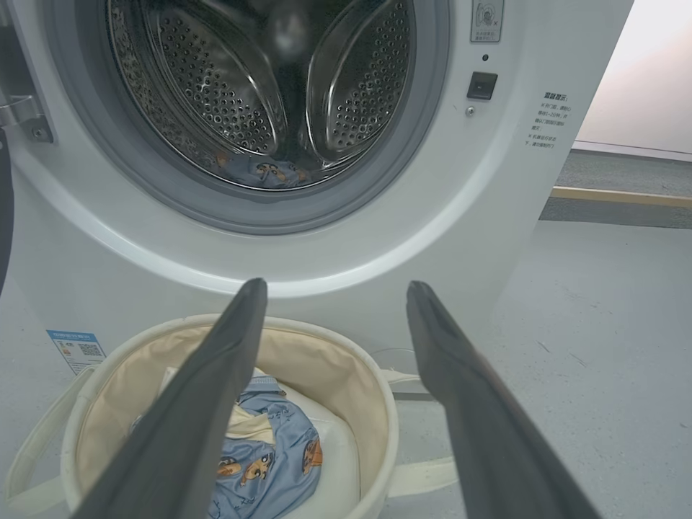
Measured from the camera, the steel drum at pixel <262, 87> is 64.6cm away.
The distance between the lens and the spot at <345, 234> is 41.4cm.
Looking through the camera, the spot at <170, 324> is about 42.9cm away.
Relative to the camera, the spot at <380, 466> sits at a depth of 32.1cm.
